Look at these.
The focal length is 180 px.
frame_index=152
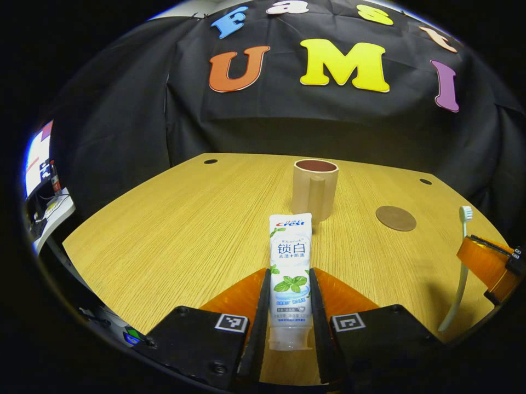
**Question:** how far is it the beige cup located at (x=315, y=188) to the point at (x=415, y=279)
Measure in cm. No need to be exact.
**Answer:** Just about 21 centimeters.

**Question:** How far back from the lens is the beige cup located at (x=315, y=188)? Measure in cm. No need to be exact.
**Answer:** Estimated at 23 centimeters.

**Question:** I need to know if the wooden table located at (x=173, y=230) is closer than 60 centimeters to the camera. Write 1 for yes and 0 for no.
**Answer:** 1

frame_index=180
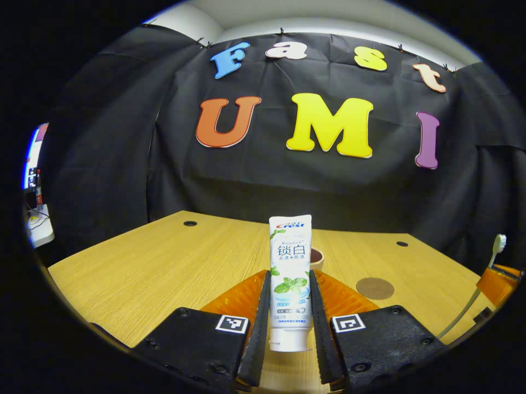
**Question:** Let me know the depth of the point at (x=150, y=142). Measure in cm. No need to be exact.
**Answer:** Somewhere near 67 centimeters.

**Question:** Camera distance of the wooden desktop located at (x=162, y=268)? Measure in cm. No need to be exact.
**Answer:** The depth is 29 centimeters.

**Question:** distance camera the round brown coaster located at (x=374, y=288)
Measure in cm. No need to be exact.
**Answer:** About 26 centimeters from the camera.

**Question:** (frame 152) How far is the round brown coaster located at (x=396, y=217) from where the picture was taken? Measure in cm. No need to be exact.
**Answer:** The depth is 26 centimeters.

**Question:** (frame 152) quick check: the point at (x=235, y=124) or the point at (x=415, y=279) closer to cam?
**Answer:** It looks like the point at (x=415, y=279) is nearer.

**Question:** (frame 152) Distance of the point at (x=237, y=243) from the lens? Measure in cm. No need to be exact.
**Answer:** It's roughly 24 centimeters from the lens.

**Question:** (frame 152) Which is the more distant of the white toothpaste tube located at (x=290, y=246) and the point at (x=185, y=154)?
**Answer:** I think the point at (x=185, y=154).

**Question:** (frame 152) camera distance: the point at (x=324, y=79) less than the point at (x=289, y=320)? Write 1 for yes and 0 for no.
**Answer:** 0

